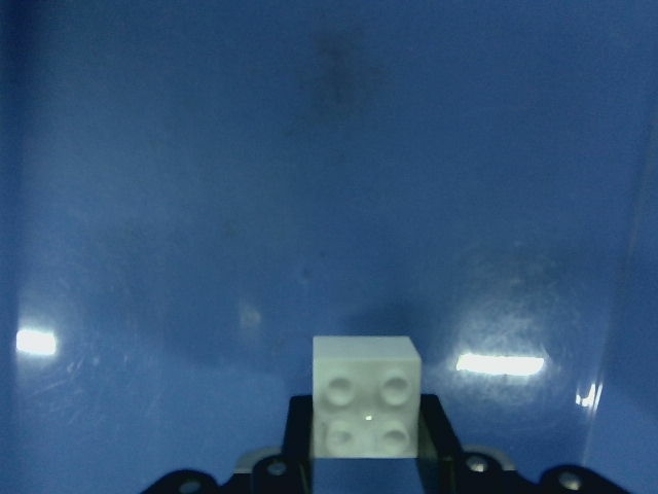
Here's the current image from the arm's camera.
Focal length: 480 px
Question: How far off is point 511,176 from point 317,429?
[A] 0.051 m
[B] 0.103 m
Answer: B

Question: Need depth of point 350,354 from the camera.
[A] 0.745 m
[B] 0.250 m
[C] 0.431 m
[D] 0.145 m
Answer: D

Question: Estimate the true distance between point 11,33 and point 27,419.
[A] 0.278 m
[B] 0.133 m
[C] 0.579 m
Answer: B

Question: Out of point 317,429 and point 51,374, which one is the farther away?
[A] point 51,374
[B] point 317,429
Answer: A

